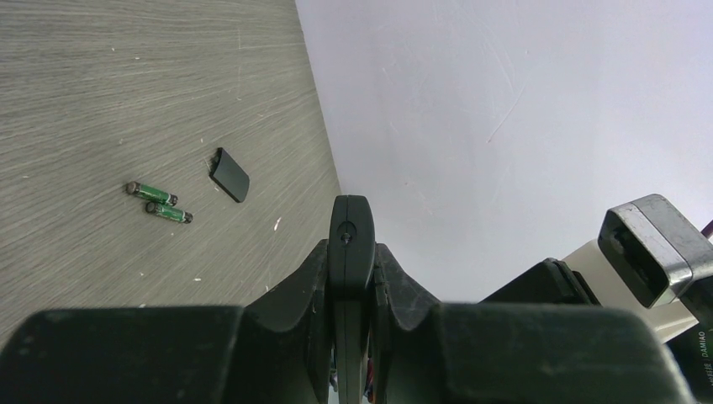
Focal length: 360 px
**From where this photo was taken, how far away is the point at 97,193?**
254mm

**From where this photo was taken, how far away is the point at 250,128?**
458mm

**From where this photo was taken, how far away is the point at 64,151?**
235mm

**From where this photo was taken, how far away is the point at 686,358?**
205mm

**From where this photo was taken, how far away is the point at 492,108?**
678mm

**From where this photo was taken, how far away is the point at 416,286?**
94mm

